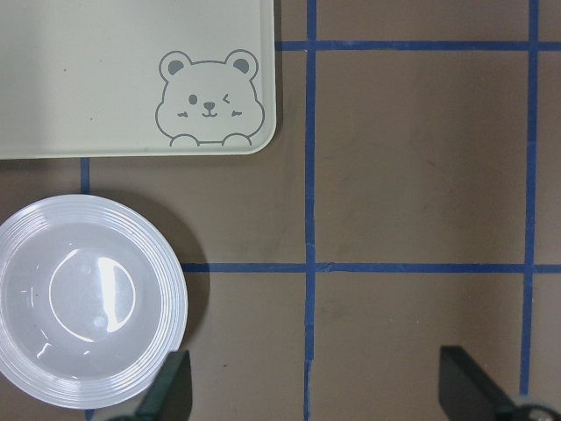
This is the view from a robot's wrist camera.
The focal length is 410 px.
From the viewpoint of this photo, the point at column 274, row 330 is 452 mm away.
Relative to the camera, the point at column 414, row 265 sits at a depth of 445 mm.
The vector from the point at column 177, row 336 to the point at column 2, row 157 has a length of 270 mm.
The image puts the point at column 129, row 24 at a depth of 432 mm.
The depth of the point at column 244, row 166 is 441 mm.
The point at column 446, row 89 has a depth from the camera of 434 mm.
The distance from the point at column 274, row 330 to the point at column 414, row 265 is 169 mm.
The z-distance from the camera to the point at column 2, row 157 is 438 mm.
